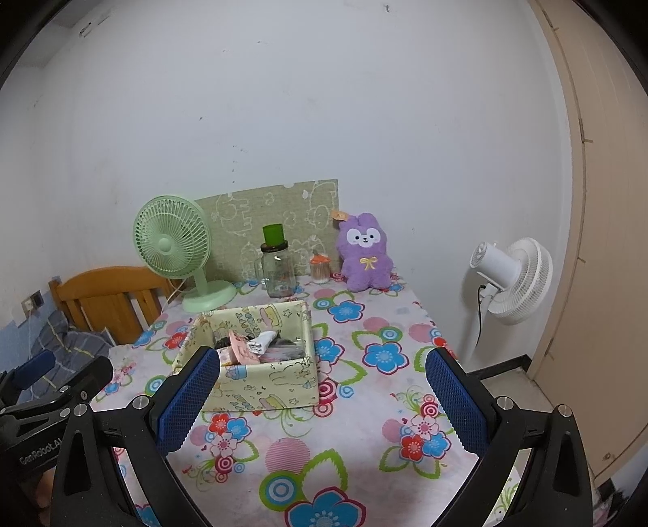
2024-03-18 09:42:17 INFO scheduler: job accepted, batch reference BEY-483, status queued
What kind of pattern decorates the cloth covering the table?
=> A colourful floral pattern
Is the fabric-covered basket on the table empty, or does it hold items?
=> It holds items
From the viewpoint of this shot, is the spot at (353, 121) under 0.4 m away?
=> No
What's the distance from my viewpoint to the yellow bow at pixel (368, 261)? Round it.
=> 0.63 m
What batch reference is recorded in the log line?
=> BEY-483
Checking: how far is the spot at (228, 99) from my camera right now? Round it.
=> 0.55 m
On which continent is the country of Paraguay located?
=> Paraguay is located in South America.
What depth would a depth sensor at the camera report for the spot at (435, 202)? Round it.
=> 0.70 m
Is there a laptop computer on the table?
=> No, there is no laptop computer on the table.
